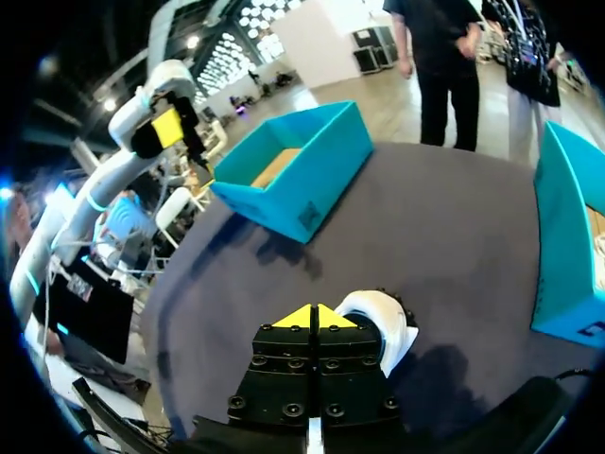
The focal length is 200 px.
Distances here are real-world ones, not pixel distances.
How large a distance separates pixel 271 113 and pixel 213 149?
258.3 cm

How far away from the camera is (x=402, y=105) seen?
215.8cm

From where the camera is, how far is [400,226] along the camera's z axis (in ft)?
1.010

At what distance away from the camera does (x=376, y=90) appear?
9.423 feet

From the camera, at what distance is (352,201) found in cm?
38.8

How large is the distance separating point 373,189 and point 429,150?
0.572ft

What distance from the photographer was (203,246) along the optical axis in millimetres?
571

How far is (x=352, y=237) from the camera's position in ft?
1.114

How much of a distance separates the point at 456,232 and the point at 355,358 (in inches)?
10.94

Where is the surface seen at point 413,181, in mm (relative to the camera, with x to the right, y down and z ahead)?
(191, -101, 348)

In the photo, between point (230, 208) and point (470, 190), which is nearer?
point (470, 190)

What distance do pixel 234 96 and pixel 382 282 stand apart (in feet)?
25.334

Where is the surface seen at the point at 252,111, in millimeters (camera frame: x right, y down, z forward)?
(-2037, -3930, 5353)

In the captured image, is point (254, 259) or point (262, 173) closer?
point (254, 259)

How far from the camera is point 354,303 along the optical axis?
0.153 m

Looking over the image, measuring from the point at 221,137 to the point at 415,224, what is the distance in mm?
2933

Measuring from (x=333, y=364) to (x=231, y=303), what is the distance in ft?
1.233

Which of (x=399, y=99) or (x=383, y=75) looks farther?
(x=383, y=75)

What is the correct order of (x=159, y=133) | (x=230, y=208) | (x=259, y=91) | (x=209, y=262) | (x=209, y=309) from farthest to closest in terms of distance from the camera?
(x=259, y=91), (x=230, y=208), (x=209, y=262), (x=209, y=309), (x=159, y=133)

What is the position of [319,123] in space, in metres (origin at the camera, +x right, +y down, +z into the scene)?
(0.011, -0.293, 0.478)

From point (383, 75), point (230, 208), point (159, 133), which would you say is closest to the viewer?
point (159, 133)

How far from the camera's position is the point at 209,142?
239.9cm

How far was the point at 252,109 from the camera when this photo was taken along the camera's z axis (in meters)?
5.529
